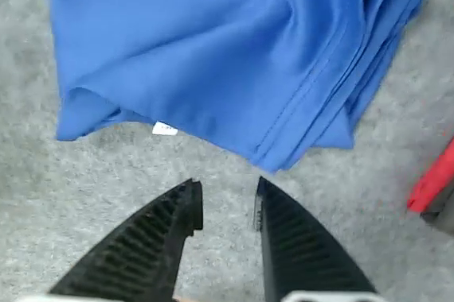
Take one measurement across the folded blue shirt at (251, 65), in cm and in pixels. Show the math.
Real size: about 18.0 cm
Opposite edges: (56, 65), (389, 65)
Apparent size = 389 - 56 = 333 px
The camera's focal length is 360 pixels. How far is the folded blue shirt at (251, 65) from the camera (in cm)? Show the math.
Distance = focal length * real size / apparent size = 360 * 18.0 / 333 = 19.5 cm
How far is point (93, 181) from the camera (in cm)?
24.0
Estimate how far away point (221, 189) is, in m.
0.237
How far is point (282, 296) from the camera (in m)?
0.081
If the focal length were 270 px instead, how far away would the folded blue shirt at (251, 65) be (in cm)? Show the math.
Distance = focal length * real size / apparent size = 270 * 18.0 / 333 = 14.6 cm
